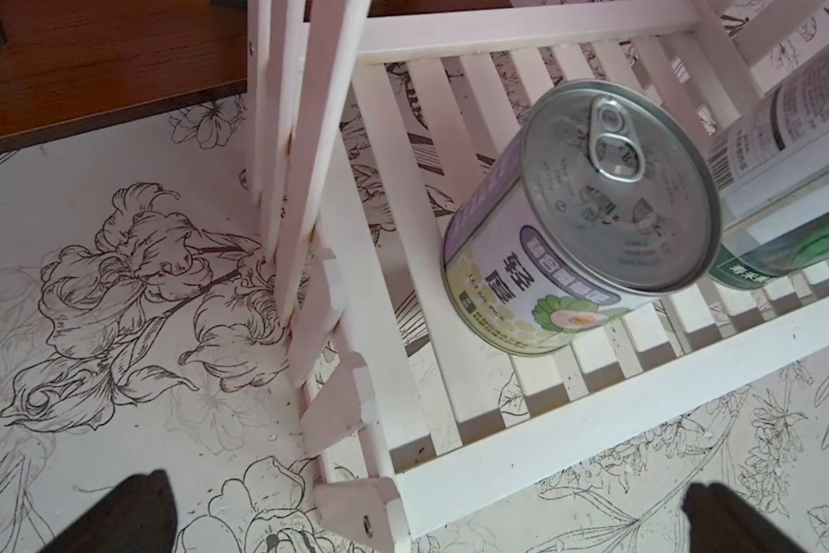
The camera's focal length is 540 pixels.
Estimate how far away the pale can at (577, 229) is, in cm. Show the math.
Real span ≈ 6.6 cm
Edges: (525, 121), (619, 316)
Span in pixels = sqrt((619 - 525)^2 + (316 - 121)^2) = 216 px
Depth = focal length * real span / span in pixels = 540 * 6.6 / 216 = 16.5 cm
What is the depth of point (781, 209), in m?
0.230
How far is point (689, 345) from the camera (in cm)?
25.6
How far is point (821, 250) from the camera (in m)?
0.234
